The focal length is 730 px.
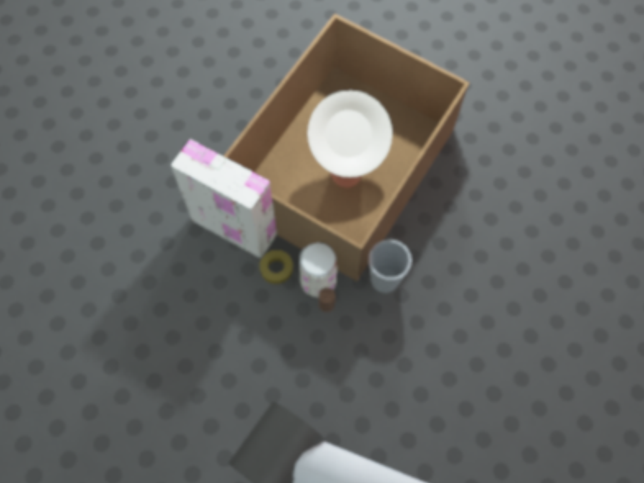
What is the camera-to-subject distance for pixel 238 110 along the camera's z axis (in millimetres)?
1548

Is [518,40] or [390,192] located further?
[518,40]

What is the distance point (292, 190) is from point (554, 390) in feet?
2.05

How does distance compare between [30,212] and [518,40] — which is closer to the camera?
[30,212]

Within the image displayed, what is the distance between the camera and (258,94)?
1.56m

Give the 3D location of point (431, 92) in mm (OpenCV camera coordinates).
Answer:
(221, -301, 1461)

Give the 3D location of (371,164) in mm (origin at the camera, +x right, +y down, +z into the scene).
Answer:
(95, -149, 1404)

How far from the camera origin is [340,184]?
146.8 centimetres

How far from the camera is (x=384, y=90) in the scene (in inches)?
61.18

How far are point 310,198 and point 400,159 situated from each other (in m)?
0.21

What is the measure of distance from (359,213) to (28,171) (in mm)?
669

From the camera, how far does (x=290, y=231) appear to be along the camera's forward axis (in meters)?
1.38

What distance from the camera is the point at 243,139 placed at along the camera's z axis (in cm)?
134.2

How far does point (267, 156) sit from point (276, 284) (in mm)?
276

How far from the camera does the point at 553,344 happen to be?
1.36m

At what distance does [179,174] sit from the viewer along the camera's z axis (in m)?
1.25

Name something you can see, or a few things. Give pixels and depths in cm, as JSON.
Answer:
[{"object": "can", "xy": [318, 267], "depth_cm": 128.7}, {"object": "plate", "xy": [349, 133], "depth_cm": 140.5}, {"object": "box", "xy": [226, 198], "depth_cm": 123.1}]
